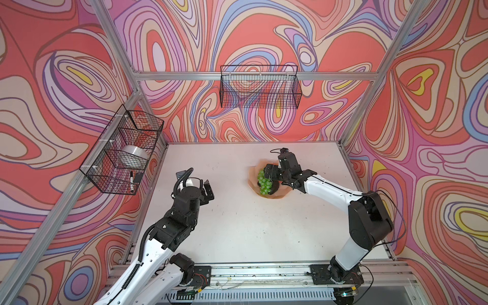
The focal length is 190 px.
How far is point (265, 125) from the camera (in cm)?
118.6
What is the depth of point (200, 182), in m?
0.613
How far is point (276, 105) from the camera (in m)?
1.091
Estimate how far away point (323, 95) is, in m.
1.046
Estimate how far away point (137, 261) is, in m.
0.437
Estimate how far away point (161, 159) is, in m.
1.202
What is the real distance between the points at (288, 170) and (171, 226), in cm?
43.8
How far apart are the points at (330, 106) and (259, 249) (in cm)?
87.6
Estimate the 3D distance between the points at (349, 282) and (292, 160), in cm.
53.2
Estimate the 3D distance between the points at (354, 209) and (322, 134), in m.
0.874
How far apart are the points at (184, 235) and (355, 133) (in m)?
1.131
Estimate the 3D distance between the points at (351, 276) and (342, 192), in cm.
45.0
